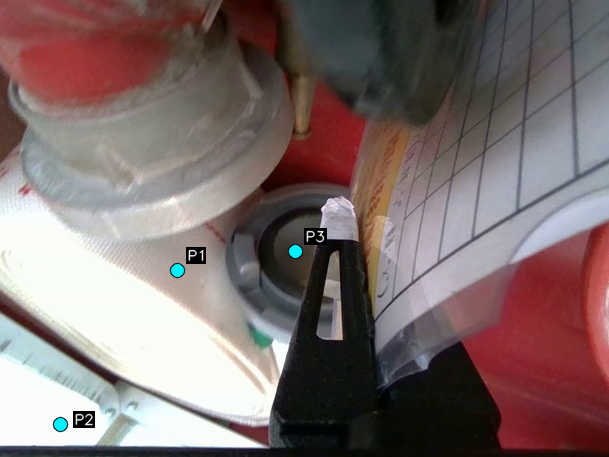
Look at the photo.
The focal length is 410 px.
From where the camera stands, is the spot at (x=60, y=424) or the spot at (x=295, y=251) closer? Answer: The spot at (x=295, y=251).
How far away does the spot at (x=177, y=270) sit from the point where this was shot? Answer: 228 mm.
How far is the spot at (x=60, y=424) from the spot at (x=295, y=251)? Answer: 436 mm.
